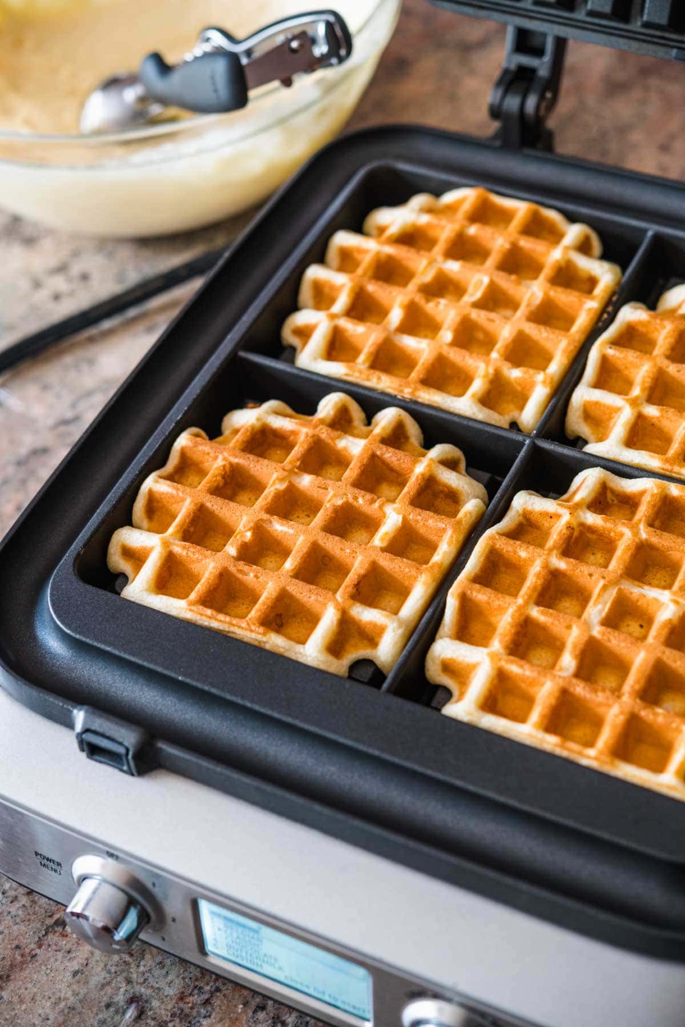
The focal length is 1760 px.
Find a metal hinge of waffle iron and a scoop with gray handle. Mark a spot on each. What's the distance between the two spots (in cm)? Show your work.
Metal hinge of waffle iron: at (527, 88), depth ≈ 73.7 cm
Scoop with gray handle: at (218, 72), depth ≈ 71.6 cm
Difference in the image plane ≈ 12.8 cm
Depth difference = 73.7 - 71.6 = 2.1 cm
Total distance = sqrt(difference in the image plane^2 + depth difference^2) = sqrt(12.8^2 + 2.1^2) = 13.0 cm
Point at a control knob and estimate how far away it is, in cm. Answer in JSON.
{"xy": [109, 905], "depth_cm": 57.1}
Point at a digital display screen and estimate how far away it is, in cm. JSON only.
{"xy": [286, 960], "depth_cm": 56.4}
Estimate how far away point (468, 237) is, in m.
0.714
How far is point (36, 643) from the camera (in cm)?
59.4
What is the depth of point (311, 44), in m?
0.724
